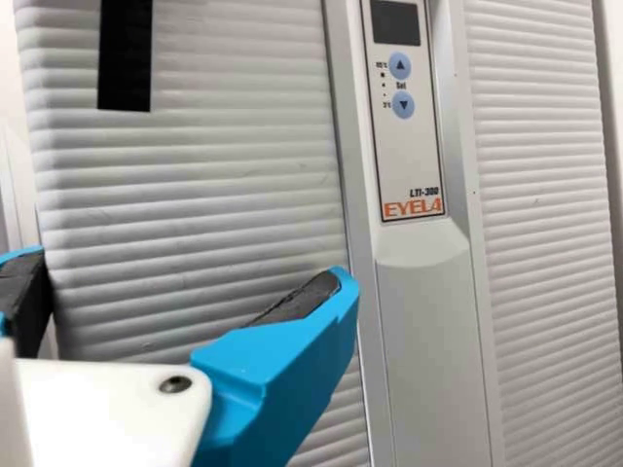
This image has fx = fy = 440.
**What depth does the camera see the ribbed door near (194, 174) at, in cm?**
17.0 cm

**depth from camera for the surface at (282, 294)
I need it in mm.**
183 mm

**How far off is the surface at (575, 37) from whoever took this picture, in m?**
0.241 m

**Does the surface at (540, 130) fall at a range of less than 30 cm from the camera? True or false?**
true

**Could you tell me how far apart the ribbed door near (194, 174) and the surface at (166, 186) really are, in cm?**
1.1 cm

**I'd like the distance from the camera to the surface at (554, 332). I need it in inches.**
9.1 in

